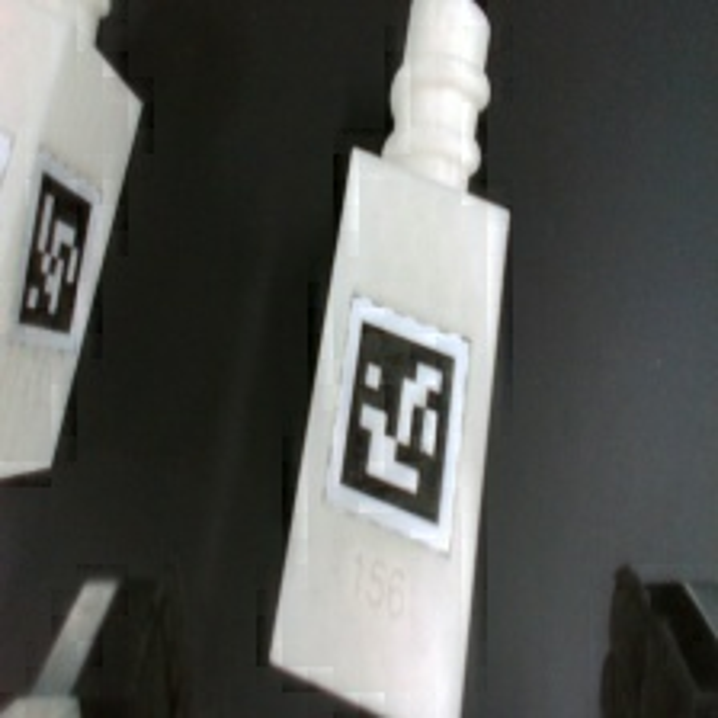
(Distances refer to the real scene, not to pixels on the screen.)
Q: Please compute the straight-line distance between the spot at (463, 517) and the spot at (184, 113). A rough figure will do.
A: 106 millimeters
Q: Give the range difference of the spot at (184, 113) relative to the spot at (482, 52). A rough figure will do.
A: 26 millimeters
Q: Can you tell me whether the spot at (463, 517) or the spot at (620, 341) is closer to the camera?
A: the spot at (463, 517)
Q: the depth at the spot at (206, 84)? A rough figure will do.
A: 152 millimeters
Q: What is the distance between the camera and the spot at (504, 418)? A rough figure will do.
A: 139 millimeters
Q: Find the depth of the spot at (168, 357). A rough figure will do.
A: 138 millimeters
